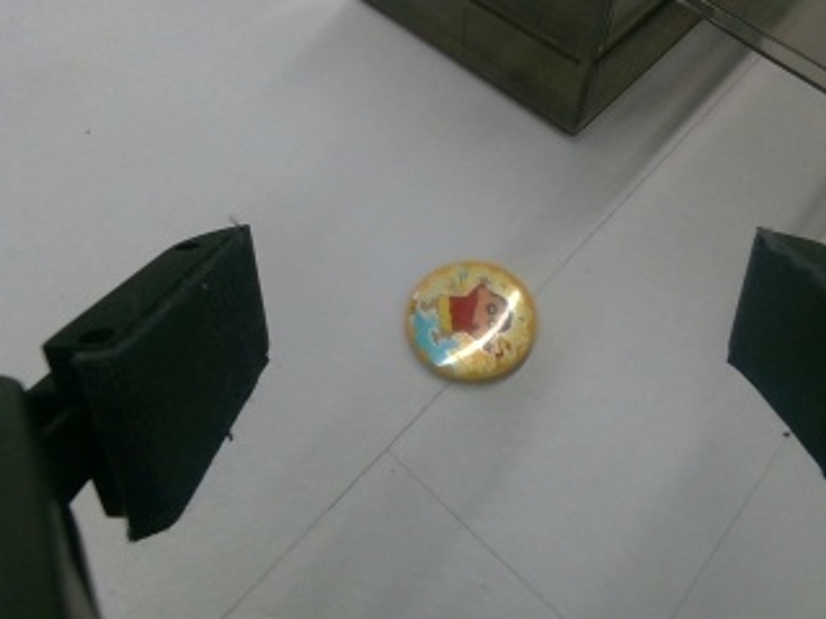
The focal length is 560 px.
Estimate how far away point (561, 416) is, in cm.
18.0
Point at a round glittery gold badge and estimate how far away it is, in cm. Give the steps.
Position in the image: (471, 318)
Edge pixels: (406, 321), (535, 321)
Size in the image = 535 - 406 = 129 px
Physical size ≈ 4.3 cm
Distance = focal length · physical size / size in the image = 560 · 4.3 / 129 = 18.7 cm
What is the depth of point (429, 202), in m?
0.22
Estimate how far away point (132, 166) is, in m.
0.22
